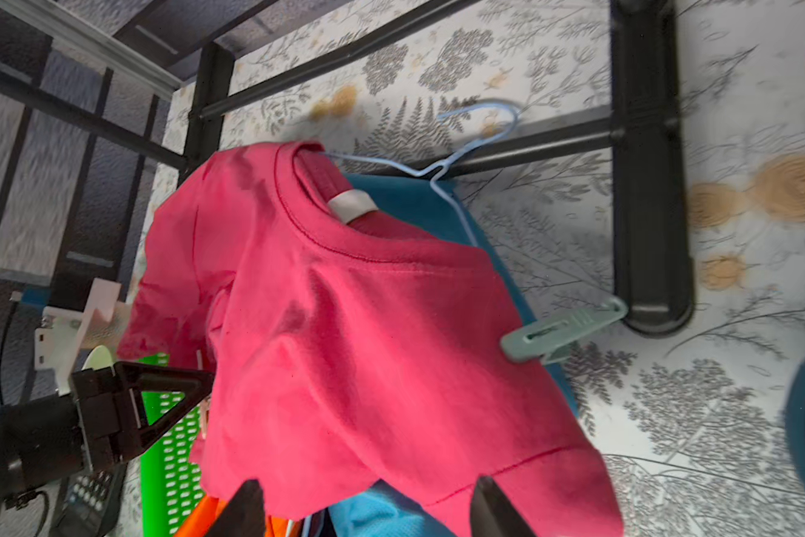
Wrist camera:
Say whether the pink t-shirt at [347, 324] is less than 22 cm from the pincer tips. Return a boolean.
True
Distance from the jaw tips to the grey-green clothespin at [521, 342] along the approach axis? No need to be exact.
9 cm forward.
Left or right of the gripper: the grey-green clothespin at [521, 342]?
Confirmed: right.
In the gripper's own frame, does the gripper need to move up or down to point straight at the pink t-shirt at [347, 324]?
In the tool frame, pointing straight at the pink t-shirt at [347, 324] requires the gripper to move down.
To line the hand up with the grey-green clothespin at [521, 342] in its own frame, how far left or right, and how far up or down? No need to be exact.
Move the gripper 7 cm right and 2 cm down.
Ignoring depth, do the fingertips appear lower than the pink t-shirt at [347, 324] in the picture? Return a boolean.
True.
